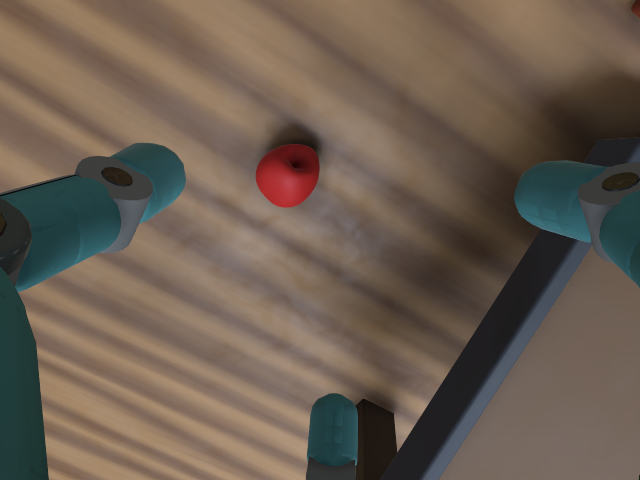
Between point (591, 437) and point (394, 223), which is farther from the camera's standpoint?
point (394, 223)

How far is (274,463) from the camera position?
20.42 inches

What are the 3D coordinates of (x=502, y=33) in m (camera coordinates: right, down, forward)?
(0.118, -0.134, 0.283)

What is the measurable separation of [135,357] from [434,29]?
1.328 feet

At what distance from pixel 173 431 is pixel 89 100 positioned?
0.37 metres

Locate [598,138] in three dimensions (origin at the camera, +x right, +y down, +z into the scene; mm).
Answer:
(198, -72, 310)

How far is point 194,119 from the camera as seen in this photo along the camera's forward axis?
1.066 feet

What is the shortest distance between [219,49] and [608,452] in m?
0.35

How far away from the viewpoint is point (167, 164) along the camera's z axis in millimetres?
139

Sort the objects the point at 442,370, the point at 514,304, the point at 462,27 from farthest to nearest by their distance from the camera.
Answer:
the point at 442,370 → the point at 462,27 → the point at 514,304

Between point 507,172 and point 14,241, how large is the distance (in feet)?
1.04

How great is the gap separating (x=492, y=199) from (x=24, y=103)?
363mm

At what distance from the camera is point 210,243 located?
0.38 metres

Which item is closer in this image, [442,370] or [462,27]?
[462,27]

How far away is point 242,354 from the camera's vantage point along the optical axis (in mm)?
437

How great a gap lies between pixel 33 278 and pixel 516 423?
0.25 metres

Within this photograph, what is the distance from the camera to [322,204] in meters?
0.35

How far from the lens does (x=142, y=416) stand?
1.623 ft

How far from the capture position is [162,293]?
1.334ft

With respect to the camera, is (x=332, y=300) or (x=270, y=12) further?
(x=332, y=300)

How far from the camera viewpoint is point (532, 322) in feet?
0.70

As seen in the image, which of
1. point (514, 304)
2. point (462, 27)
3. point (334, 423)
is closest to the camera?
point (334, 423)

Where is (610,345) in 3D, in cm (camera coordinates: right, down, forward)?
(16.5, 6.0, 24.8)
